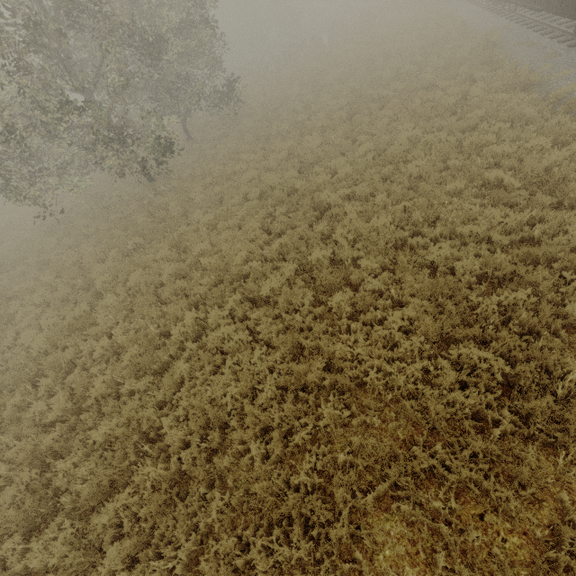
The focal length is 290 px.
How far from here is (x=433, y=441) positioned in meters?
4.59

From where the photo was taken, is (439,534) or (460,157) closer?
(439,534)

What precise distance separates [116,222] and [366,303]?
13.9 meters

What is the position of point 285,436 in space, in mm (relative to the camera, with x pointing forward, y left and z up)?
(5332, 42, -2758)

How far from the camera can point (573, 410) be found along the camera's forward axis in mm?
3893

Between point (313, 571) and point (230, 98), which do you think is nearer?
point (313, 571)

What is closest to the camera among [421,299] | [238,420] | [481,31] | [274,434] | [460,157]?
[274,434]

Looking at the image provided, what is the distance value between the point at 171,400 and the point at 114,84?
1193cm

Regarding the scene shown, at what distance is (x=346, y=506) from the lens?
425 centimetres

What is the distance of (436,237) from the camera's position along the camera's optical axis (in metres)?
7.48

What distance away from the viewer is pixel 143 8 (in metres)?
14.5

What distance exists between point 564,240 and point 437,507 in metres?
5.87

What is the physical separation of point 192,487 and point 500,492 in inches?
184

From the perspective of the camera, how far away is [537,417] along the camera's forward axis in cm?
400

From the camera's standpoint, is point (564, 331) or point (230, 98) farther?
point (230, 98)

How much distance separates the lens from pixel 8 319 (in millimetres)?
11141

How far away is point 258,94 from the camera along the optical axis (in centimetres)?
2658

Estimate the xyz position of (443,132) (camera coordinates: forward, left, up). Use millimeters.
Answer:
(10469, -5643, 5643)

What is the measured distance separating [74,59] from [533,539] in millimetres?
24403

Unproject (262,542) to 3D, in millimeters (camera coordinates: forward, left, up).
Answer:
(4035, 359, -3562)

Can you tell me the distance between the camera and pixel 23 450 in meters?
5.97

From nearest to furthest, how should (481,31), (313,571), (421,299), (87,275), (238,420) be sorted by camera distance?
(313,571) < (238,420) < (421,299) < (87,275) < (481,31)

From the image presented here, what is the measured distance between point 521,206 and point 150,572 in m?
10.6
